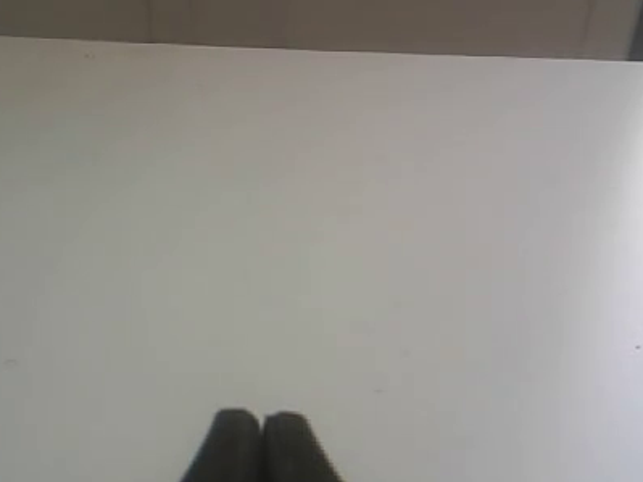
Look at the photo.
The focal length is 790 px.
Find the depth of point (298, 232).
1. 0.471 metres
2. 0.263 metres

1.

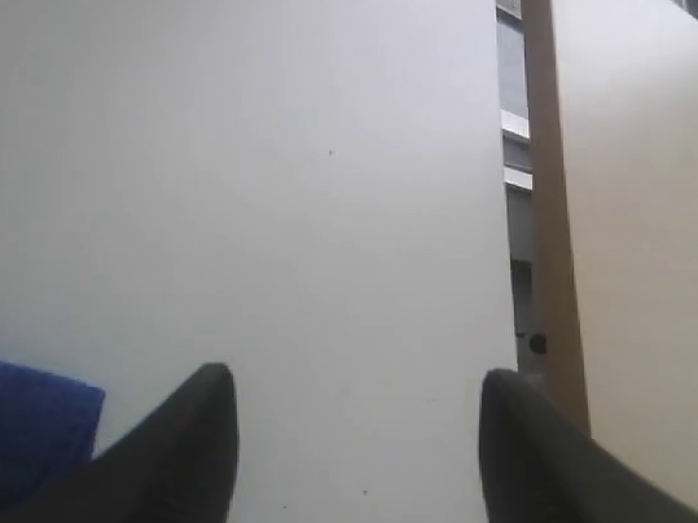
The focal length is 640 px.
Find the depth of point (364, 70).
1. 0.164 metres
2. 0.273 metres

2.

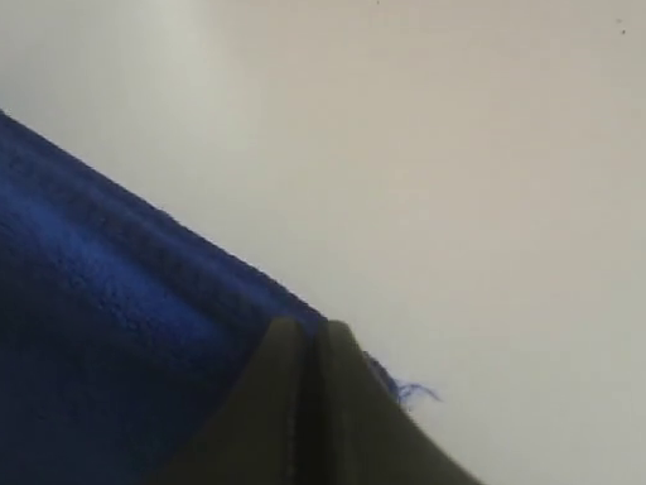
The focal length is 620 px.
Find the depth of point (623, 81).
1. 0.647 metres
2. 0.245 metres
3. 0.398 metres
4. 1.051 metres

2.

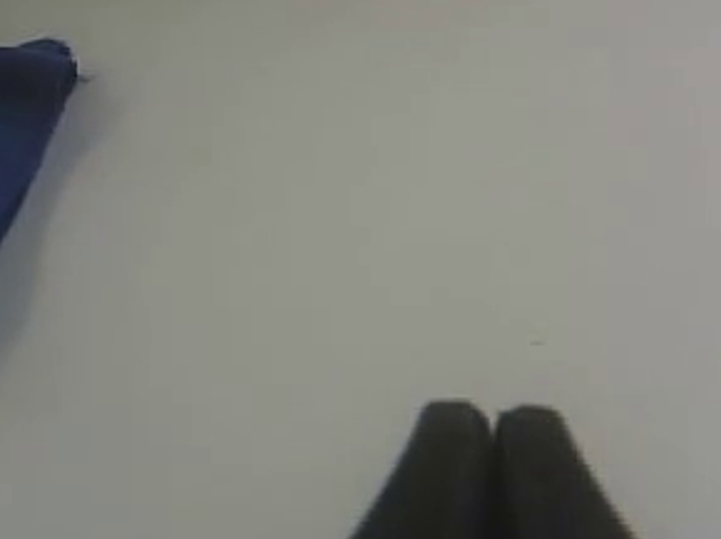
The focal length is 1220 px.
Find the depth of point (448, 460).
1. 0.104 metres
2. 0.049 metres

1.

